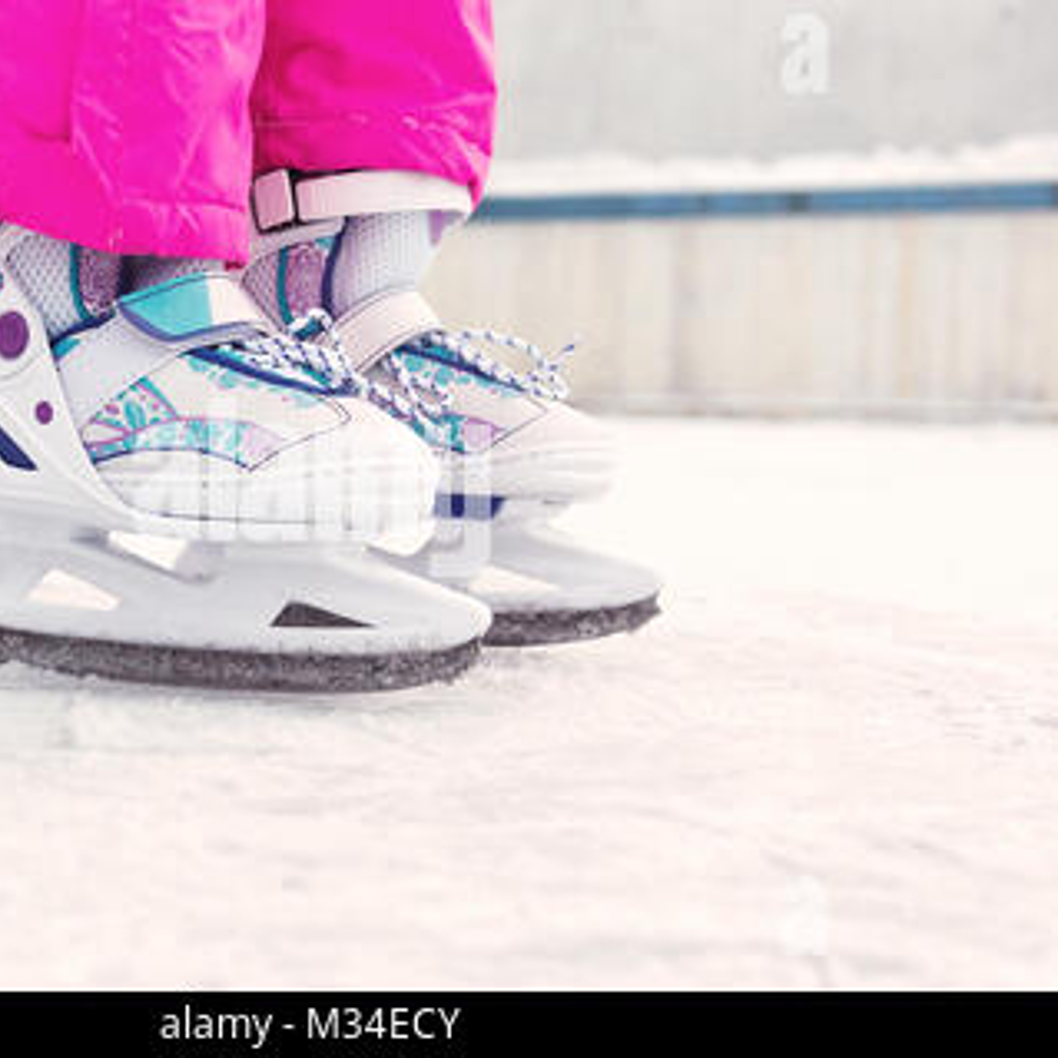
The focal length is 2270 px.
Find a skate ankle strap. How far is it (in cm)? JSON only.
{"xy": [349, 197], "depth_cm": 114.3}
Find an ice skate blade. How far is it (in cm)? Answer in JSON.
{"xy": [197, 664], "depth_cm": 105.7}
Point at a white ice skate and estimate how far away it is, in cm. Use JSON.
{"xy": [187, 482], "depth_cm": 103.3}
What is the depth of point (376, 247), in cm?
115.9
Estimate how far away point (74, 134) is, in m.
1.032
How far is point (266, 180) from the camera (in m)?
1.152
